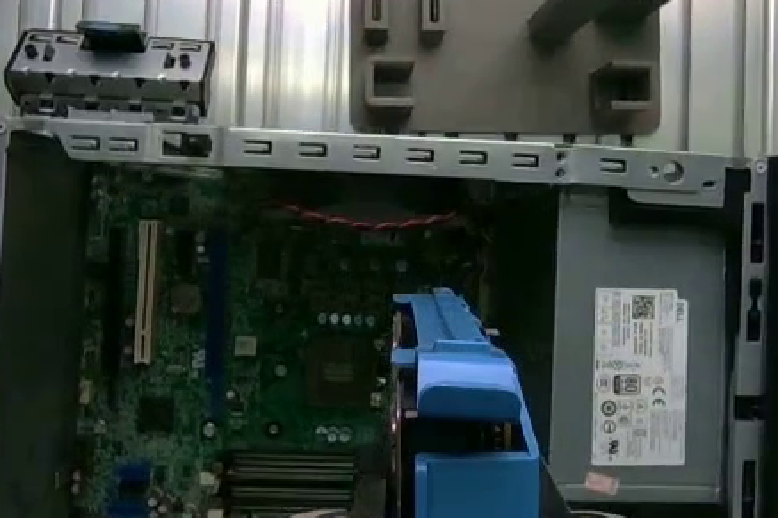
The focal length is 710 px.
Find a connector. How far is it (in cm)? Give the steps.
Position in the image: (150, 228)
Edge pixels: (142, 364), (150, 222)
Apparent span = sqrt((150 - 142)^2 + (364 - 222)^2) = 142 px
True span: about 8.5 cm
Depth = focal length * true span / apparent span = 710 * 8.5 / 142 = 42.5 cm
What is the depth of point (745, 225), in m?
0.30
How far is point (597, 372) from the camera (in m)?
0.31
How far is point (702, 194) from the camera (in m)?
0.30
